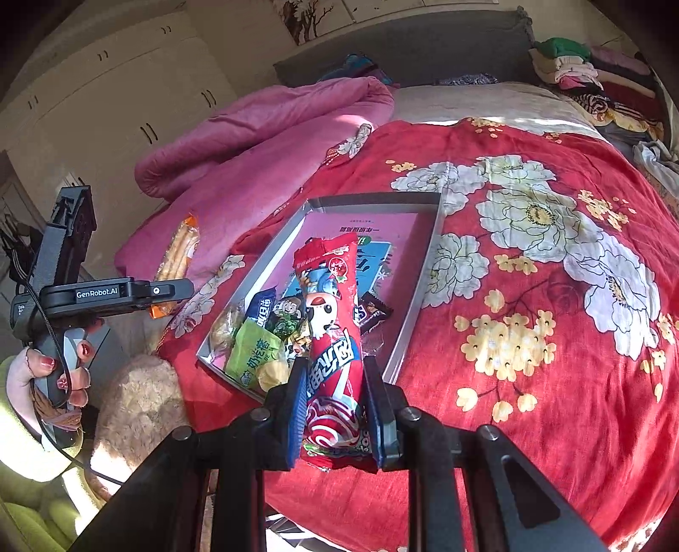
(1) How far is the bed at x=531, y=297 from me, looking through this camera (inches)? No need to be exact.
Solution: 8 inches.
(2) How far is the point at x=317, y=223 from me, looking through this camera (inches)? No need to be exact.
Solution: 16 inches.
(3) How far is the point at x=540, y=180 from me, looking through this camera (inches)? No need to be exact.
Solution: 11 inches.
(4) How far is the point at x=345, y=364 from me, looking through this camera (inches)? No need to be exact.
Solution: 4 inches.
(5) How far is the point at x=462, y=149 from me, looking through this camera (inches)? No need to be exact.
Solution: 17 inches.
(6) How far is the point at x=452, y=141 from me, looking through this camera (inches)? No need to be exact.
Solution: 18 inches.
